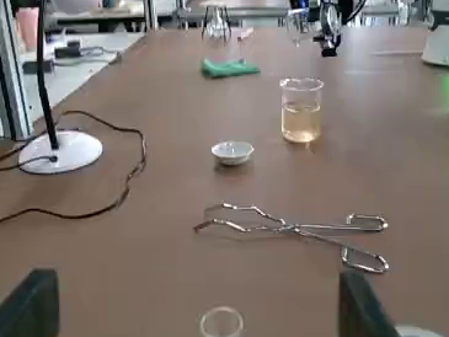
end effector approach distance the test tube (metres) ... 0.165
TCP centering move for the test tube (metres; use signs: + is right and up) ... 0.005, -0.122
